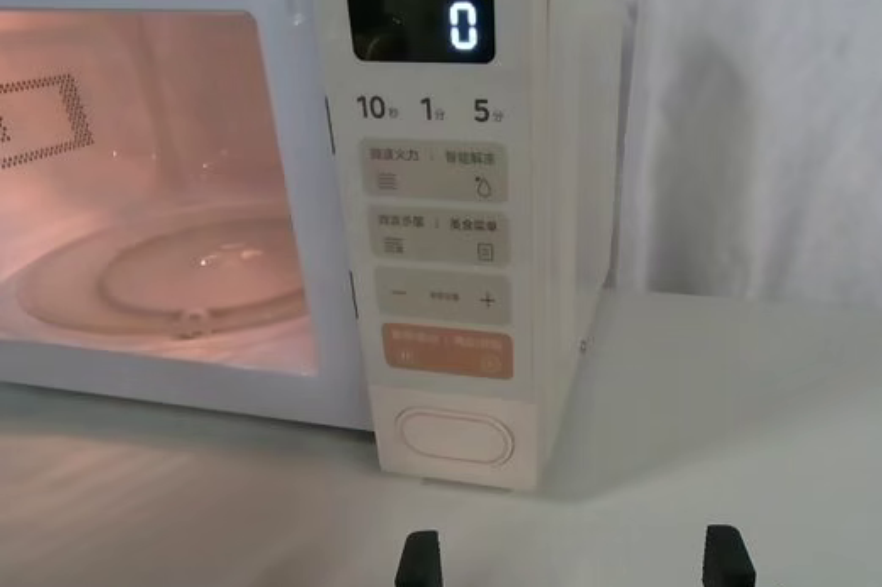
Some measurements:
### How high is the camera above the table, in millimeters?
239 millimeters

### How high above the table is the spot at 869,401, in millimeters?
0 millimeters

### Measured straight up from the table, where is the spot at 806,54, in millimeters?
180 millimeters

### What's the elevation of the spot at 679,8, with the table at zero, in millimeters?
211 millimeters

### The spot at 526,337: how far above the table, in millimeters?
100 millimeters

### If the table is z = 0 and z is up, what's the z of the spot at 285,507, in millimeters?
0 millimeters

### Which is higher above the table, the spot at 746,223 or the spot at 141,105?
the spot at 141,105

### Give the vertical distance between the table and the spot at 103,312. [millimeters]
49 millimeters

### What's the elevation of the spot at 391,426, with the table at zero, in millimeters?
43 millimeters

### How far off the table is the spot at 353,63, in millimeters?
207 millimeters

